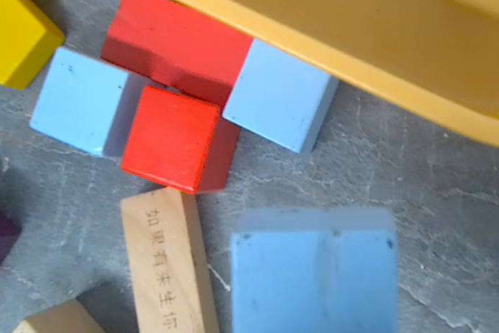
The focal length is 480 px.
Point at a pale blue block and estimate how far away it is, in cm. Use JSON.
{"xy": [282, 90], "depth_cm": 16.1}
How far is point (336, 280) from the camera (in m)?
0.081
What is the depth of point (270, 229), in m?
0.081
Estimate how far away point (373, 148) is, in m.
0.184
